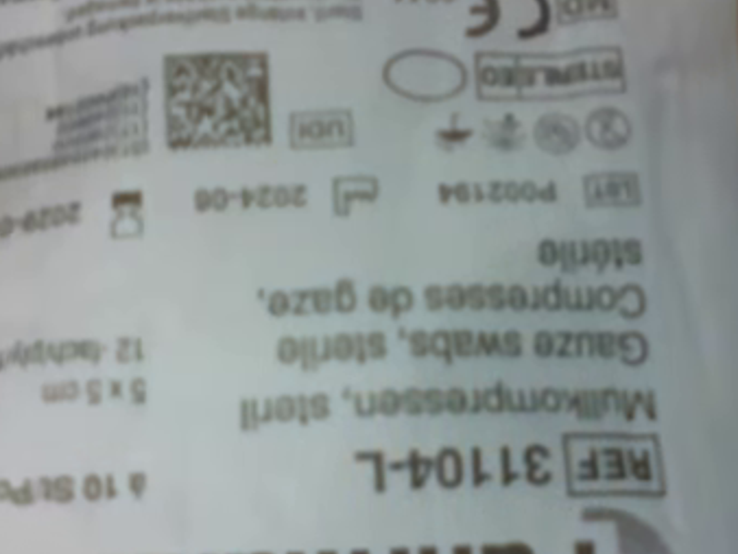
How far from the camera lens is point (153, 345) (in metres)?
0.098

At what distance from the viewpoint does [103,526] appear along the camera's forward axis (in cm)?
9.5

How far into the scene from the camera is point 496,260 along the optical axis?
0.333 ft

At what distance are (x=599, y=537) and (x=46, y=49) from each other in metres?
0.059

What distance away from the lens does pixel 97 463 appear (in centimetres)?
9.6

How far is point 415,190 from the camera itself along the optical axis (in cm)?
10.3

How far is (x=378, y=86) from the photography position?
0.349ft

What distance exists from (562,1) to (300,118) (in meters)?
0.025

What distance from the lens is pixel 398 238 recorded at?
101mm

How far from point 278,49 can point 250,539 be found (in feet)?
0.128

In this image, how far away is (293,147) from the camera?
0.341ft

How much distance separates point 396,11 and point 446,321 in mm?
27

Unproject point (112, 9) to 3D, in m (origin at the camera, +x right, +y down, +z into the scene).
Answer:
(-0.021, -0.022, 0.110)

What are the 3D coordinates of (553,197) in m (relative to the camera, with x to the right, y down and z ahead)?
(0.014, -0.006, 0.105)

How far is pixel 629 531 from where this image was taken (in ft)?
0.314

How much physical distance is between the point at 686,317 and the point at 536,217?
0.014 m

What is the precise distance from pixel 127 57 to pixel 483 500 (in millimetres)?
45

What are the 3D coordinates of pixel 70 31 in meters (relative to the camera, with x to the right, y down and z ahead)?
(-0.024, -0.020, 0.111)
